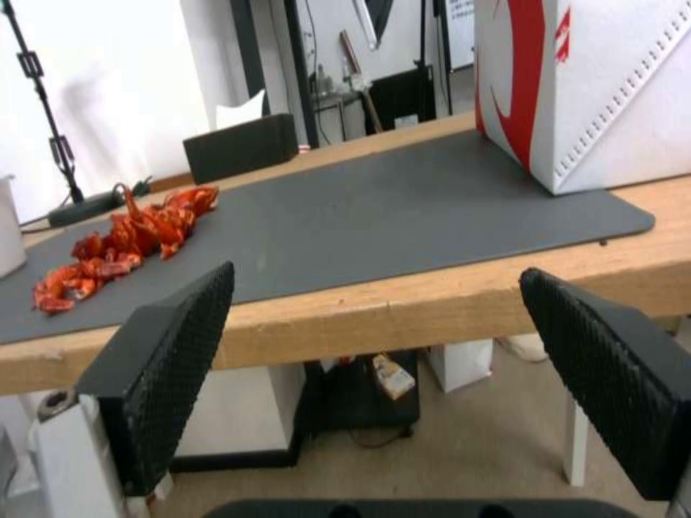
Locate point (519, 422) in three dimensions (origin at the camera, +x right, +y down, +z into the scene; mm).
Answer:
(548, 395, 1112)

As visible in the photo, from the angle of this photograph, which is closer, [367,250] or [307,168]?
[367,250]

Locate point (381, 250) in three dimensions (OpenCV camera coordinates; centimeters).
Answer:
(2.2, -0.4, 23.9)

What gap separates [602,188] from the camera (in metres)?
0.235

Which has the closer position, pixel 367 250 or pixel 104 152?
pixel 367 250

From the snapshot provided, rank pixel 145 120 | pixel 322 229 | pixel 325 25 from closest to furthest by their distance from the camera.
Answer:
pixel 322 229 < pixel 145 120 < pixel 325 25

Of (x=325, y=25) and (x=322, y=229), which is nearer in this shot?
(x=322, y=229)

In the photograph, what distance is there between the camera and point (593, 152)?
23.0 cm

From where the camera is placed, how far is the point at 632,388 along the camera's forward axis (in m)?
0.075

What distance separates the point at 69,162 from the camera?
82.3 cm

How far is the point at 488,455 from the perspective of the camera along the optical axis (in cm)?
104.2

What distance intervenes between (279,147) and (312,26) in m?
2.176

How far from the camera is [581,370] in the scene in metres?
0.092

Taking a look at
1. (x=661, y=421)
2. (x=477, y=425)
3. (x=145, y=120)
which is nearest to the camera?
(x=661, y=421)

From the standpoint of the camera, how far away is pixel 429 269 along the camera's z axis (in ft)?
0.659

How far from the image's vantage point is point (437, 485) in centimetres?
99.8

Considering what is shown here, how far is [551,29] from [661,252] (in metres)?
0.124

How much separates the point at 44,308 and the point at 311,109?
4.163 ft

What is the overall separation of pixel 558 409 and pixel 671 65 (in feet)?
3.713

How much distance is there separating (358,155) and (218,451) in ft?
3.315

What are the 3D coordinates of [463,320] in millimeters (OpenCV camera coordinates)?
(58, 23, 176)

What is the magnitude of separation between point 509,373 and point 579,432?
1.315 ft

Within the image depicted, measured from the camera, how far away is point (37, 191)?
0.983m
